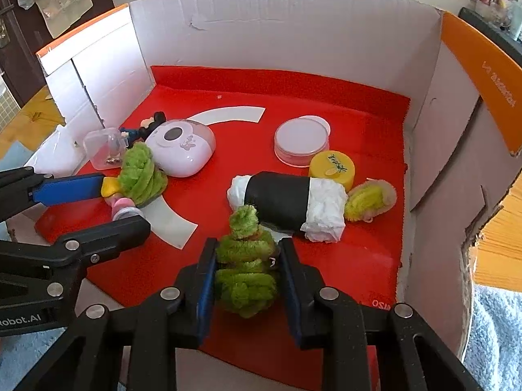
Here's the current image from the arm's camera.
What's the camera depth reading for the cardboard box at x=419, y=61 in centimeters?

approx. 13.4cm

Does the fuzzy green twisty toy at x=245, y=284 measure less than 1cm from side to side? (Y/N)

N

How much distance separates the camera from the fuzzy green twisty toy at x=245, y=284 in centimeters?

approx. 9.0cm

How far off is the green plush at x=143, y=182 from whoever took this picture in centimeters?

approx. 14.6cm

